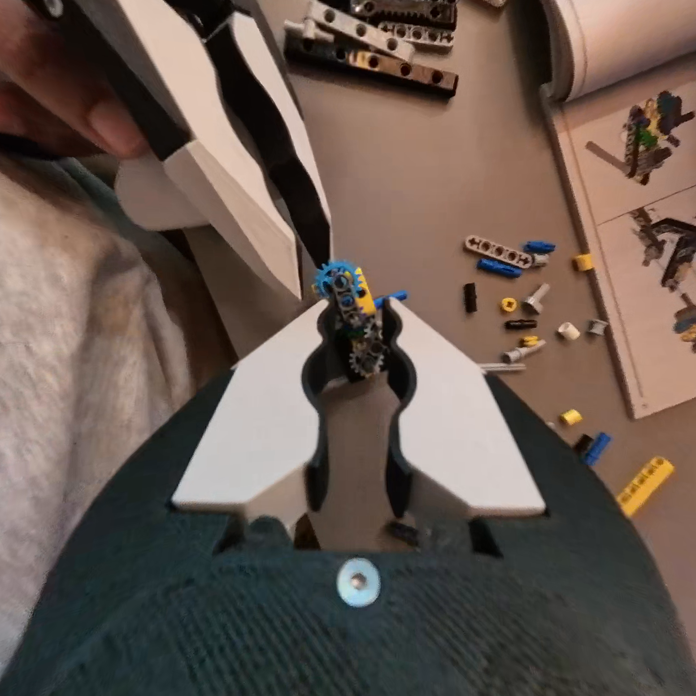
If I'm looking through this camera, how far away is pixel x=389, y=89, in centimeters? 17.9 centimetres
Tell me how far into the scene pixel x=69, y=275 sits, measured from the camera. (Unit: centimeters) 14.0 centimetres
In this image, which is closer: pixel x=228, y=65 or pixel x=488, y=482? pixel x=488, y=482
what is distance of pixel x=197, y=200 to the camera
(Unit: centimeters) 11.4 centimetres
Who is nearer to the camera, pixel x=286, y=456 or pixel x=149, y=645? pixel x=149, y=645
